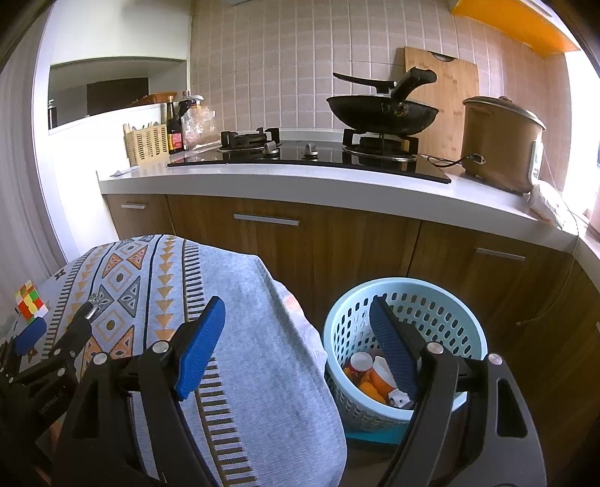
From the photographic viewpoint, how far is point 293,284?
53.7 cm

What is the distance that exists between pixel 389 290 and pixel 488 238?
0.737 ft

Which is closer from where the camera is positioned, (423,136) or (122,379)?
(122,379)

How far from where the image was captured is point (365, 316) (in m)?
0.42

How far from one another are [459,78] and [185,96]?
116.1 centimetres

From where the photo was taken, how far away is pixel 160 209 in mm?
551

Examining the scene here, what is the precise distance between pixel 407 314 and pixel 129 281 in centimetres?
51.5

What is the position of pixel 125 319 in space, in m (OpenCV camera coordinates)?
(-0.241, 0.105, 0.240)

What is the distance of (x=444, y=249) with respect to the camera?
378mm

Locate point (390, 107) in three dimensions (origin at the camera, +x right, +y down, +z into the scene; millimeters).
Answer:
(195, -294, 406)

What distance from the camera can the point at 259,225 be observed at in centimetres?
48.0

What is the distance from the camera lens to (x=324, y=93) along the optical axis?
77.7 centimetres

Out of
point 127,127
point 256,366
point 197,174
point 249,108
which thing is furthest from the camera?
point 249,108

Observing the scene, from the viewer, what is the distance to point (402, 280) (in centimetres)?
39.7

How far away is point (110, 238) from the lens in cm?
67.6

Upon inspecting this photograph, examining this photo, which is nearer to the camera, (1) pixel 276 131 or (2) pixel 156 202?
(2) pixel 156 202

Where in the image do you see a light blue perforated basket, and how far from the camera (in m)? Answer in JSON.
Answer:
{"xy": [405, 311], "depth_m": 0.415}

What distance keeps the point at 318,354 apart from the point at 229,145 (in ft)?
2.13
